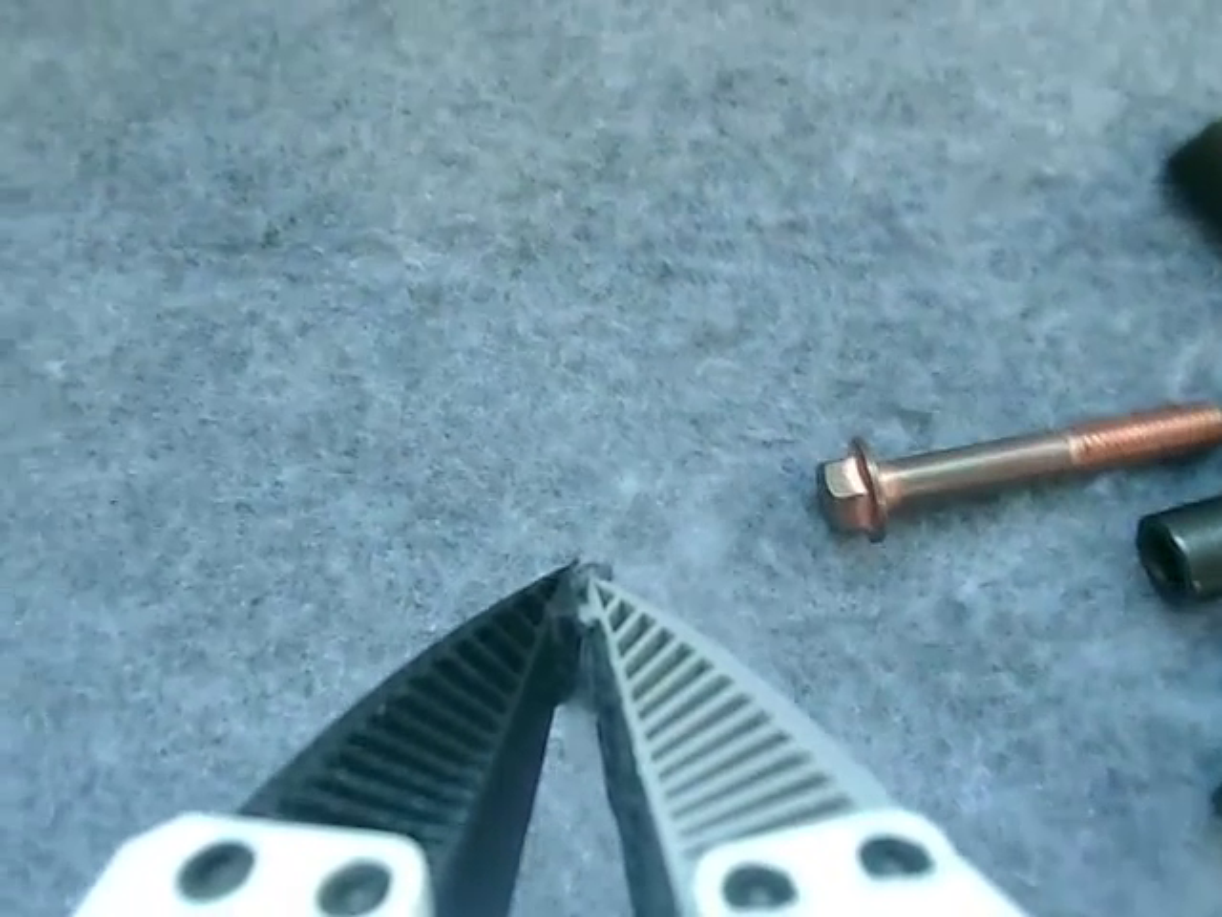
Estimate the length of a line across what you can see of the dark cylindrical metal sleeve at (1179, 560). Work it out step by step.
Physical span ≈ 1.8 cm
Edges: (1179, 507), (1179, 600)
Apparent span = 600 - 507 = 93 px
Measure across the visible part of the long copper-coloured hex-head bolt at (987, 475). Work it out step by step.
Physical span ≈ 7.3 cm
Edges: (820, 495), (1199, 451)
Apparent span = sqrt((1199 - 820)^2 + (495 - 451)^2) = 382 px
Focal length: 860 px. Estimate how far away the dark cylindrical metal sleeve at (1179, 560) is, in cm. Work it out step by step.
Depth = focal length * physical span / apparent span = 860 * 1.8 / 93 = 16.6 cm
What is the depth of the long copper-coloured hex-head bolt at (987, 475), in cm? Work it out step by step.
Depth = focal length * physical span / apparent span = 860 * 7.3 / 382 = 16.4 cm
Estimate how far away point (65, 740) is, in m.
0.199
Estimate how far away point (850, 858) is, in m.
0.074
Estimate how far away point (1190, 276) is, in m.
0.168
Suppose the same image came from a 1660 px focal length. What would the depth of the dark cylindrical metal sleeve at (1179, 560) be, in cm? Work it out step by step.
Depth = focal length * physical span / apparent span = 1660 * 1.8 / 93 = 32.1 cm
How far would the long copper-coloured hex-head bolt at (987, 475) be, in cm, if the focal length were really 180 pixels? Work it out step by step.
Depth = focal length * physical span / apparent span = 180 * 7.3 / 382 = 3.4 cm
